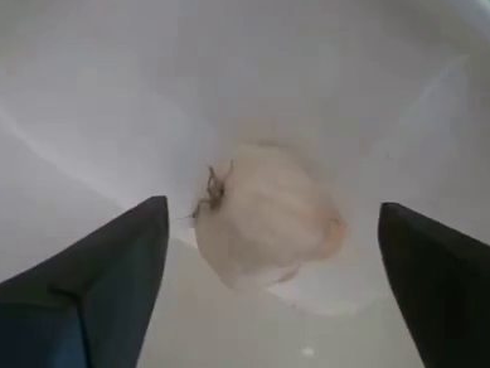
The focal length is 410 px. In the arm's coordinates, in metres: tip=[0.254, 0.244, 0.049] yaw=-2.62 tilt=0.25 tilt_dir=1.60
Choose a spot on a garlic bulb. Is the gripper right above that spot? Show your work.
Garlic bulb: at (270, 223)
Spot straight below the gripper: (283, 129)
Error right in the image ≈ -0.003 m
Error up in the image ≈ -0.021 m
Image right, in the arm's axes = (cos(yaw), sin(yaw)) = (cos(-2.62), sin(-2.62)) = (-0.867, -0.498)
Image up, in the arm's axes = (-sin(yaw), cos(yaw)) = (0.498, -0.867)
Move = error right × image right + error up × image up = -0.003 × (-0.867, -0.498) + (-0.021) × (0.498, -0.867) = (-0.008, 0.020) m
Goal = tip + move = (0.254, 0.244) + (-0.008, 0.020) = (0.246, 0.264) m
Length of the move = √((-0.008)² + 0.020²) = 0.022 m
Lined up (within 0.02 m)? 0.022 ≥ 0.02, so no
